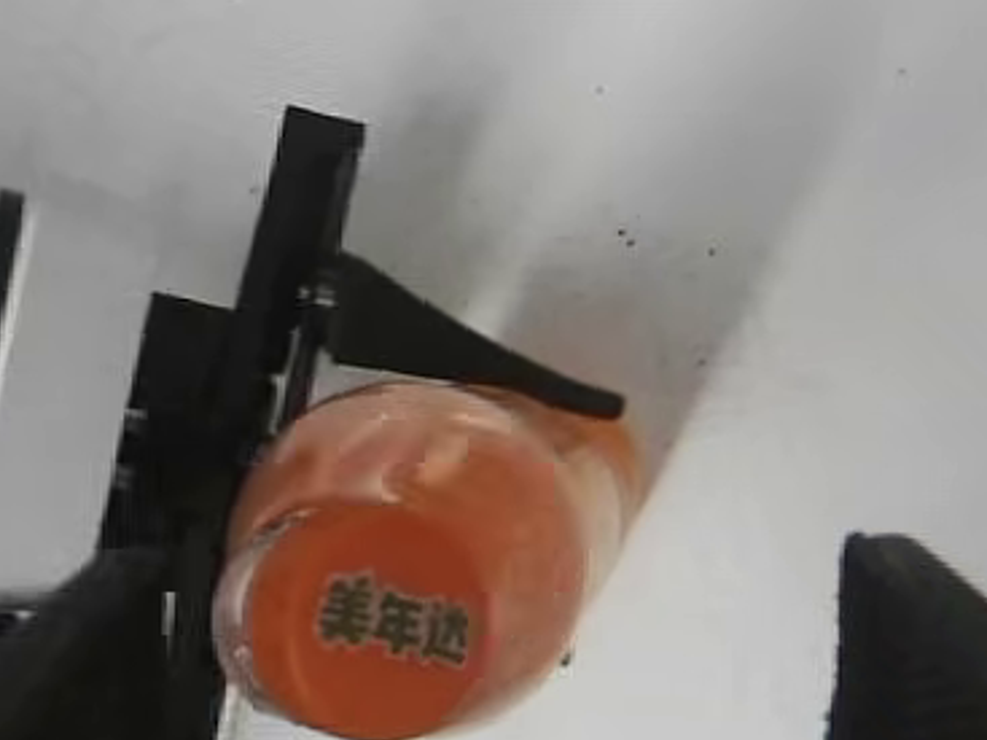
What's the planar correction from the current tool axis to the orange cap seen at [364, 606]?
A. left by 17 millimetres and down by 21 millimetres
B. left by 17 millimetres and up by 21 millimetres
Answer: A
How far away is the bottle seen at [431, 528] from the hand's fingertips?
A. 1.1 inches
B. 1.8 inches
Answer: B
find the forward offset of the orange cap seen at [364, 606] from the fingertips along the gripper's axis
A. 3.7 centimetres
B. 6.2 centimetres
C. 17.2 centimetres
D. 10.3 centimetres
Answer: A
